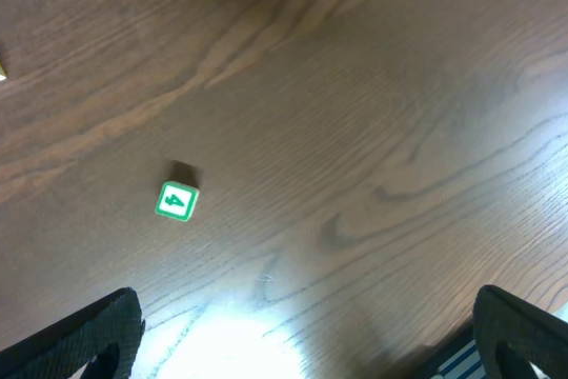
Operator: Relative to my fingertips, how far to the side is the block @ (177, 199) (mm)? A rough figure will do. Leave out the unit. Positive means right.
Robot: -114
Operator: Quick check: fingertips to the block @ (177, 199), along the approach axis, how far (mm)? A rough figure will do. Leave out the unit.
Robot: 202
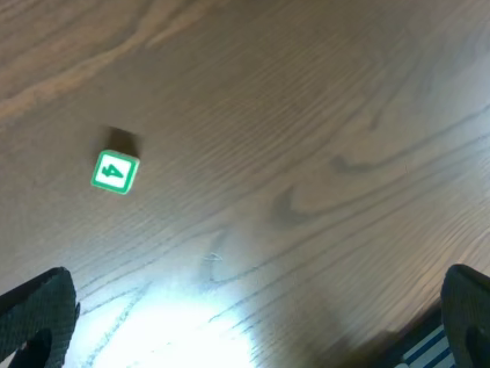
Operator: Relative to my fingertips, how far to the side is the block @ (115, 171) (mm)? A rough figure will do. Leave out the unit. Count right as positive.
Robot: -114
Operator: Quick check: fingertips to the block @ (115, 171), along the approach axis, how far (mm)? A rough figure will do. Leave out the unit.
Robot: 202
